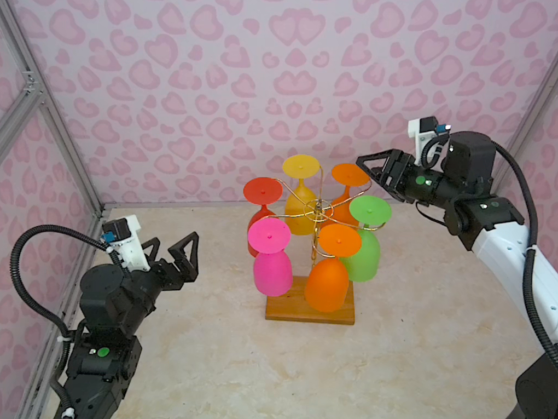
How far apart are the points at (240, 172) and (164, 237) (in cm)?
28.5
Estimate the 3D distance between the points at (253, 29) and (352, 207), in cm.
46.5
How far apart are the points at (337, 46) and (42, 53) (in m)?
0.656
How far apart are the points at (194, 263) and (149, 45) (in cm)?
54.0
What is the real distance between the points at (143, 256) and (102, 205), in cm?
69.6
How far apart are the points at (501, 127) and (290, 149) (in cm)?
55.5
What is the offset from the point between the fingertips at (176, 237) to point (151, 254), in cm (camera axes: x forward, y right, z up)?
1.0, -4.7, -3.2
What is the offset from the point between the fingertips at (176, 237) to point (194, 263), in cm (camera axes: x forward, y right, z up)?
-5.5, 4.3, -4.4
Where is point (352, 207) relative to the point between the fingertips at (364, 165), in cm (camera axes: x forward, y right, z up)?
-3.5, -3.0, -8.3
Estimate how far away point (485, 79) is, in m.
0.974
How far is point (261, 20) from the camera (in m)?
0.879
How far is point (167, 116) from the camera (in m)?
1.040
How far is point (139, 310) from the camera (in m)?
0.621
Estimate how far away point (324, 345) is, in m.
0.945
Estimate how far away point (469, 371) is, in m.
0.906
